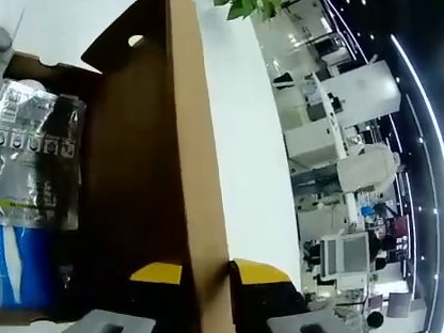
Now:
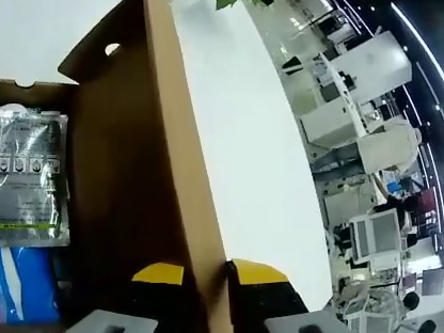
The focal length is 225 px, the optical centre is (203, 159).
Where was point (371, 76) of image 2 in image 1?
[360, 101]
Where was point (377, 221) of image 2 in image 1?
[348, 242]
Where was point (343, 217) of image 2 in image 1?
[314, 234]
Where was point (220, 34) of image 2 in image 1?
[226, 44]
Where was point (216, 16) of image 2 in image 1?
[225, 26]
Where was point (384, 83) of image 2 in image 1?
[371, 110]
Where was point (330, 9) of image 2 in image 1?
[329, 30]
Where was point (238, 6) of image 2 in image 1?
[247, 19]
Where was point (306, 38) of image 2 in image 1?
[301, 56]
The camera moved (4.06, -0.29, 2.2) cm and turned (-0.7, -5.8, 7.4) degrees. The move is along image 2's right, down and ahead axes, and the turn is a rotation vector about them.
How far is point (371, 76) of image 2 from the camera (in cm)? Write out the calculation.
Same point in image 1: (360, 101)
Lens distortion: too large to triangulate
Depth by eye ≈ 406.1 cm
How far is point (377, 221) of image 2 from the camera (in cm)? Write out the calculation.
Same point in image 1: (348, 242)
Lens distortion: too large to triangulate
Depth by eye ≈ 166.7 cm
